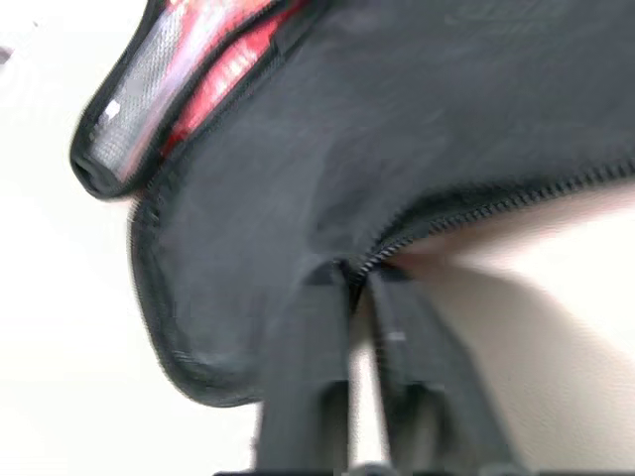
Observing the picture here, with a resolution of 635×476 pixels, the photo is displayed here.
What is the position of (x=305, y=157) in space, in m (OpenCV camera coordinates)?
(-0.002, -0.027, 0.131)

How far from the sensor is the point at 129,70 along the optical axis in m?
0.21

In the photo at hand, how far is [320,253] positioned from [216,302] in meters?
0.05

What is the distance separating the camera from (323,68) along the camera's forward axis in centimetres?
14.2

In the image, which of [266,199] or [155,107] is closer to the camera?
[266,199]

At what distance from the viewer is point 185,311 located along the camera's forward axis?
14.0cm

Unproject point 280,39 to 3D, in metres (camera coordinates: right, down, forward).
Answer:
(-0.013, -0.079, 0.155)

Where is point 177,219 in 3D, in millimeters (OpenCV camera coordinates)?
(-58, -8, 167)

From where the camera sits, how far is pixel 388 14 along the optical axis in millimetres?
136

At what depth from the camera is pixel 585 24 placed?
0.10 m

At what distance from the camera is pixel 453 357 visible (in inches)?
2.50

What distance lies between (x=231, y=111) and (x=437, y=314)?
0.13 metres

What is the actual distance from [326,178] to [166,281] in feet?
0.27

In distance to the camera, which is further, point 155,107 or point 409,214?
point 155,107

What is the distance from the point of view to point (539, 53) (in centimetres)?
10.6

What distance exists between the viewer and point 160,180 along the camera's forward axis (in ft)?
0.60

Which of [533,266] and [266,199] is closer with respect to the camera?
[533,266]

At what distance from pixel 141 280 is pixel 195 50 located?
109 millimetres

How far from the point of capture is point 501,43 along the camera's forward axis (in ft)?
0.37

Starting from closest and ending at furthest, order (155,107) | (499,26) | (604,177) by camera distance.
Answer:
(604,177) < (499,26) < (155,107)

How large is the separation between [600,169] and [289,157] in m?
0.09

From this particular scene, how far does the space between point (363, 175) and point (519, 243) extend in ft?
0.14

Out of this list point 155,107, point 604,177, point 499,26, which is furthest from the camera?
point 155,107
